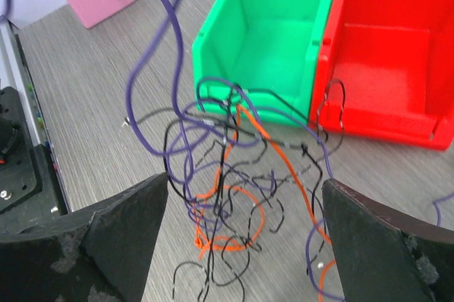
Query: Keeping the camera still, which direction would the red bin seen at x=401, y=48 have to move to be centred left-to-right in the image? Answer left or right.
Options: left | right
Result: left
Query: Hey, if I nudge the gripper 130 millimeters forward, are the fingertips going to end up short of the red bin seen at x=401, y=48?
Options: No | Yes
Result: Yes
